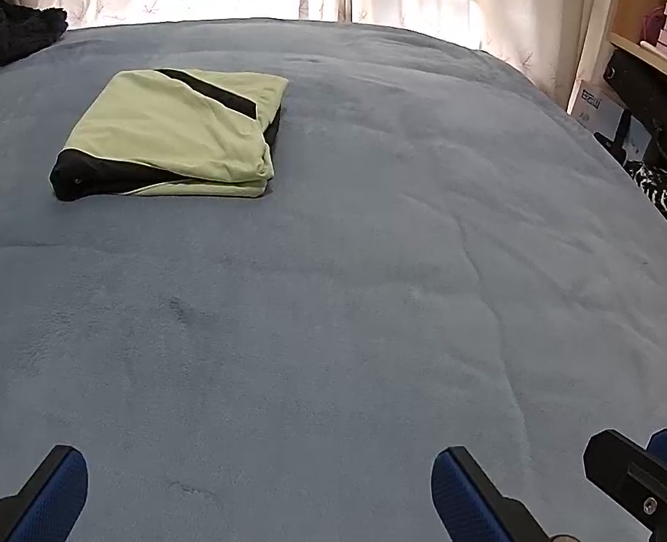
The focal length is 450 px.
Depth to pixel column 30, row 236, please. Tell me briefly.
Measured from the camera, pixel column 30, row 236 is 0.405m away.

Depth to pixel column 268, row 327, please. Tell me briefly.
Measured from the camera, pixel column 268, row 327 is 0.355m away.

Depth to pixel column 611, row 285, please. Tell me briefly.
Measured from the camera, pixel column 611, row 285 is 0.492m away.

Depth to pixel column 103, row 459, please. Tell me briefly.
Measured from the camera, pixel column 103, row 459 is 0.244m away.

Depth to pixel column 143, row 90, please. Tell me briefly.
Measured from the camera, pixel column 143, row 90 is 0.585m away.

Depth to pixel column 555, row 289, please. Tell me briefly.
Measured from the camera, pixel column 555, row 289 is 0.460m away.

